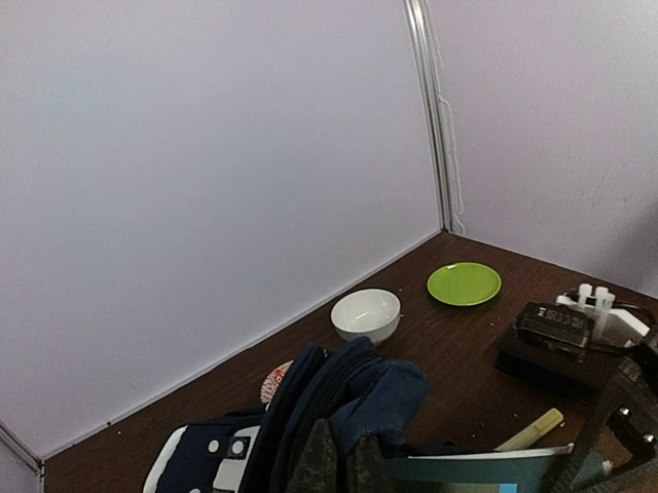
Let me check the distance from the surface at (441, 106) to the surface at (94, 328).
0.922 meters
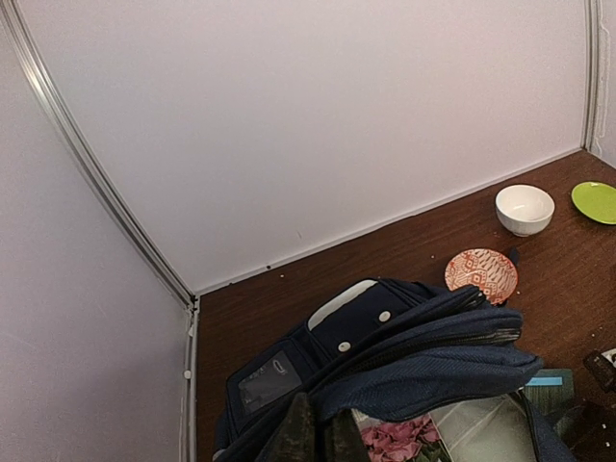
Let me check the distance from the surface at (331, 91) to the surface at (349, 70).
0.052 meters
